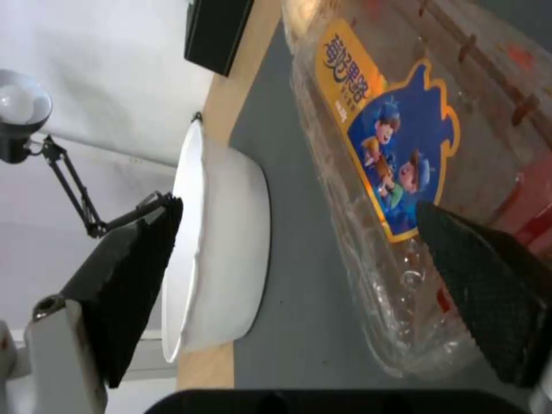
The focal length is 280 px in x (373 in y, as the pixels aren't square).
If you measured from the camera, how much farther would the surface at [83, 161] be than the surface at [241, 265] (cm)?
Measured from the camera, the surface at [83, 161] sits behind the surface at [241, 265] by 55.7 centimeters.
If you measured from the camera, how much farther would the surface at [160, 217] be than the surface at [482, 260] (cm)?
Measured from the camera, the surface at [160, 217] sits behind the surface at [482, 260] by 2.7 centimeters.
If you measured from the camera, how much farther would the surface at [218, 107] be than the surface at [241, 257] (cm)?
Measured from the camera, the surface at [218, 107] sits behind the surface at [241, 257] by 35.7 centimeters.
Find the distance between the surface at [207, 232] and the camera. Give it in cm.
In this image, the depth of the surface at [207, 232] is roughly 27.2 centimeters.
What's the as-the-crow-flies distance from the surface at [241, 257] to the surface at [83, 161] (cm)?
A straight line from the surface at [241, 257] to the surface at [83, 161] would be 80.5 centimeters long.
